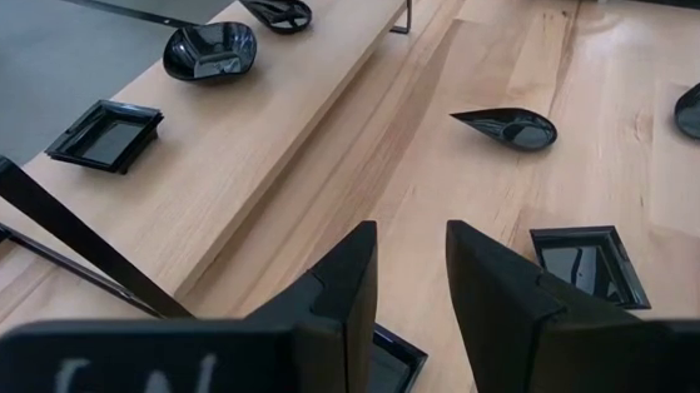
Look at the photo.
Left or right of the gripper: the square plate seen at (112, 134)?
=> My answer: left.
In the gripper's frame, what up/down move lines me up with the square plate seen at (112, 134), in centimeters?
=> Move 2.7 cm down.
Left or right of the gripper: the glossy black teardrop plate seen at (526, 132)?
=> My answer: right.
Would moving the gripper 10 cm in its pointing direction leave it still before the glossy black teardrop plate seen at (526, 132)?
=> Yep
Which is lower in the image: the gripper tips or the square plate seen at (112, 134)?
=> In the image, the gripper tips appear lower than the square plate seen at (112, 134).
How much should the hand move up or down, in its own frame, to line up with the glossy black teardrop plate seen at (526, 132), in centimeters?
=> Go 3.4 cm down.
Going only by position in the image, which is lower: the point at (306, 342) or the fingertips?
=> The point at (306, 342) is lower in the image.
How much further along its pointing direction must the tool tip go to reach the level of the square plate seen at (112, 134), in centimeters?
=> Around 21.7 cm forward.
